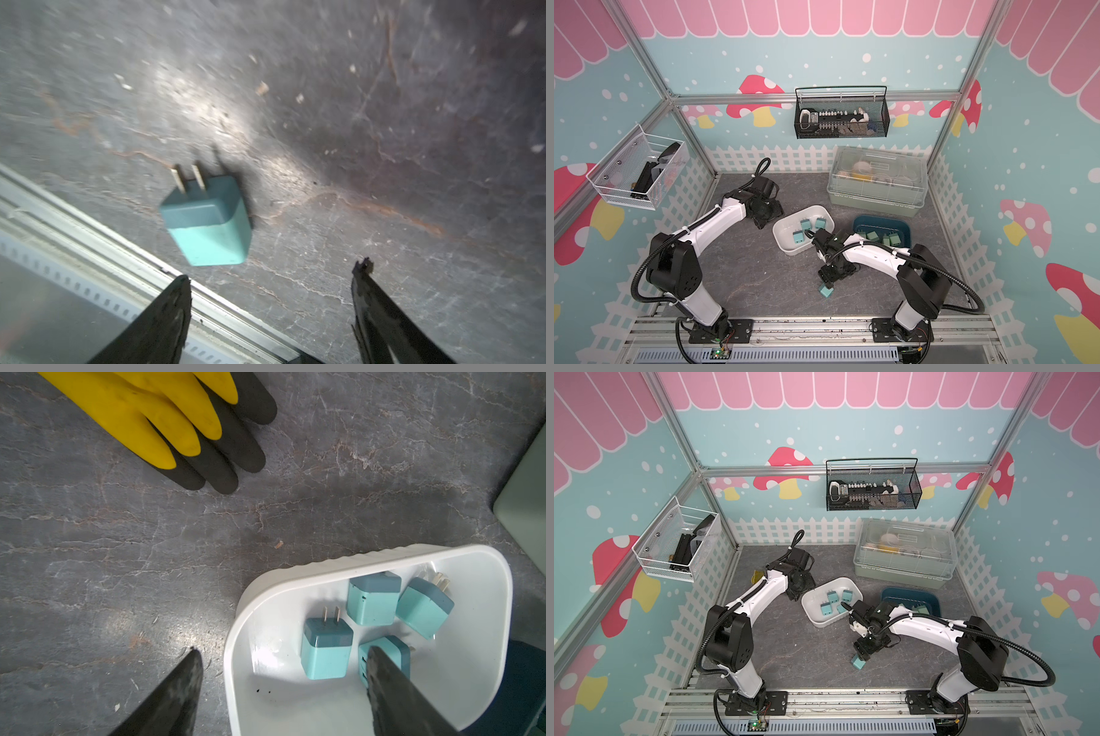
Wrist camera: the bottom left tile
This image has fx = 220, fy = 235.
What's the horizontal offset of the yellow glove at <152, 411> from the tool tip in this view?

8 centimeters to the left

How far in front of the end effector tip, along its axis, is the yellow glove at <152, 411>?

10 centimeters

